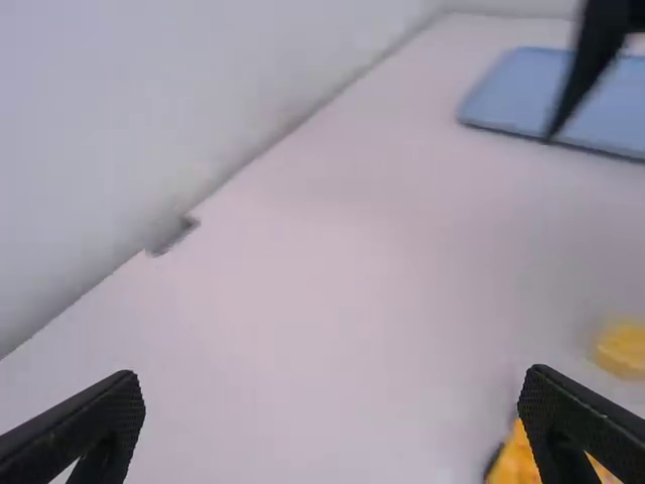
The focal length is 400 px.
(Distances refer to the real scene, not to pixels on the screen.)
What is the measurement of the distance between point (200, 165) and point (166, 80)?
109mm

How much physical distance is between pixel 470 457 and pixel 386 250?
199 mm

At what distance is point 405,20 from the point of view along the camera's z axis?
30.43 inches

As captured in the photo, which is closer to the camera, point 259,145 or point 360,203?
point 360,203

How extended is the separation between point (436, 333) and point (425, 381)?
4.5 centimetres

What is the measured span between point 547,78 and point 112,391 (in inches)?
27.93

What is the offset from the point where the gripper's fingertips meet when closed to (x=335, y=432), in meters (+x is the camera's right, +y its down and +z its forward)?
(0.002, 0.101, 0.190)

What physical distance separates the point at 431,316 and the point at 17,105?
39.5 cm

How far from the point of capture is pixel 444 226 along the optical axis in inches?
16.38

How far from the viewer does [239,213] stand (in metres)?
0.473

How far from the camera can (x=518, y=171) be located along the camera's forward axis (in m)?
0.464

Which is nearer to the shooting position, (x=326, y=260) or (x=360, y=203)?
(x=326, y=260)

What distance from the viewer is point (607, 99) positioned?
1.731ft

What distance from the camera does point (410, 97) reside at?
2.037 feet

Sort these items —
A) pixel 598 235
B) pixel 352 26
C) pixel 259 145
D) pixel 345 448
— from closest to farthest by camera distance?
pixel 345 448 → pixel 598 235 → pixel 259 145 → pixel 352 26

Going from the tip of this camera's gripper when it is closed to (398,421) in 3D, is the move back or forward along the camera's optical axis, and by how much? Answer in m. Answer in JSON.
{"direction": "forward", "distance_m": 0.190}

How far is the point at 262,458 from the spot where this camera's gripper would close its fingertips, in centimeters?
22.3

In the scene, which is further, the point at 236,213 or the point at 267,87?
the point at 267,87

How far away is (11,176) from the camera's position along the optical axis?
343mm

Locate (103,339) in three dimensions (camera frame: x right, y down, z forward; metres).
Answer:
(-0.215, 0.088, 0.368)

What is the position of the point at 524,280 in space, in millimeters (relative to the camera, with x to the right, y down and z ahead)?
(176, 32, 356)

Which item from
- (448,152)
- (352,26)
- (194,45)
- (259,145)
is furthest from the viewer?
(352,26)

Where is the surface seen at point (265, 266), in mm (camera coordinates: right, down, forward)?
(-68, 21, 406)

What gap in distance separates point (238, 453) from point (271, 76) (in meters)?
0.467

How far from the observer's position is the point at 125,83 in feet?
1.283

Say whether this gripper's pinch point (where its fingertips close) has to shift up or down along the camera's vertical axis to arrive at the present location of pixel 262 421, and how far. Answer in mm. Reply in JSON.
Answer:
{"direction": "down", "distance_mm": 99}

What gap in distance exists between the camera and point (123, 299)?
399mm
